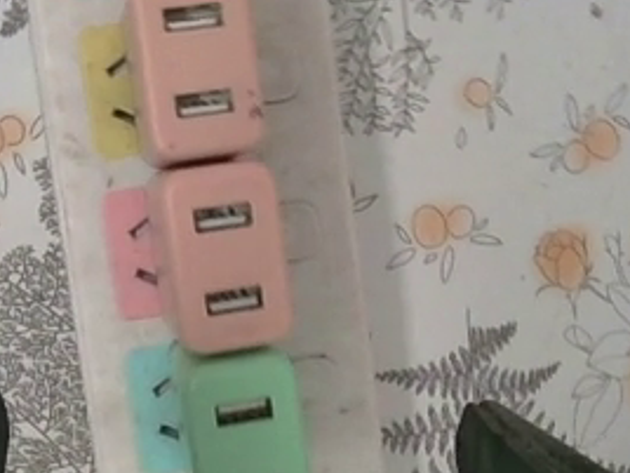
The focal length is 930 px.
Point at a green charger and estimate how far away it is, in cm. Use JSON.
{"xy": [240, 398], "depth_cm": 20.1}
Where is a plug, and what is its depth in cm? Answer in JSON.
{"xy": [193, 45], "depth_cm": 19.6}
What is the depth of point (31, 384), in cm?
27.1
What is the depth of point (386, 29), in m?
0.28
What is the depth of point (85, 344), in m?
0.24
